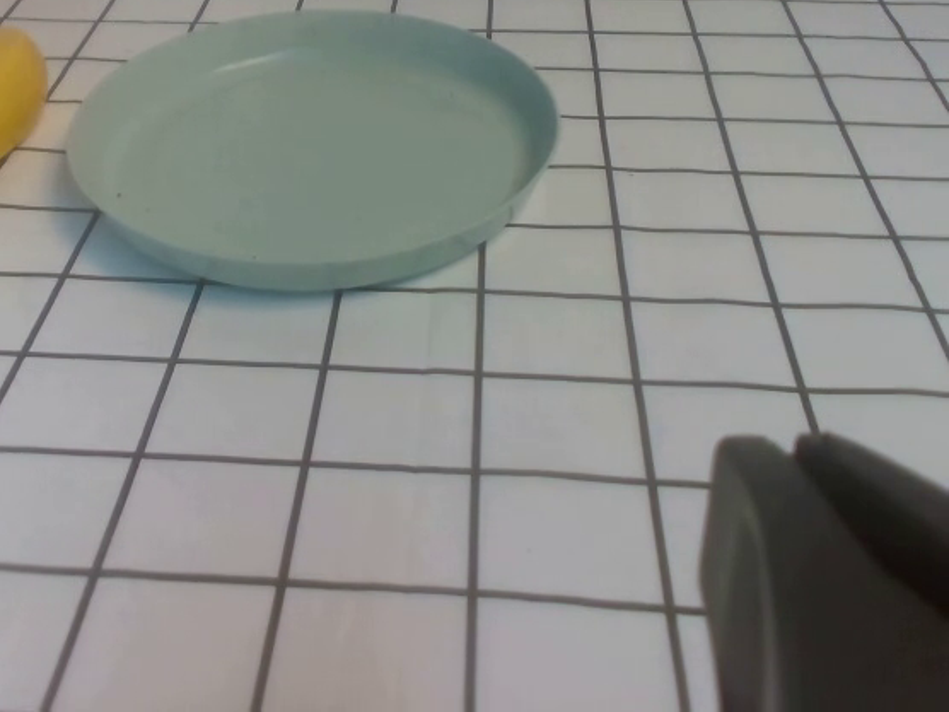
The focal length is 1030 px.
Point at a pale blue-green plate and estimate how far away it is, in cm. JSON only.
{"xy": [294, 149], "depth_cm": 42.5}
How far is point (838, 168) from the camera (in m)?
0.416
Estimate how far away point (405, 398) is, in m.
0.322
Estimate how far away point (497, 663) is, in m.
0.255
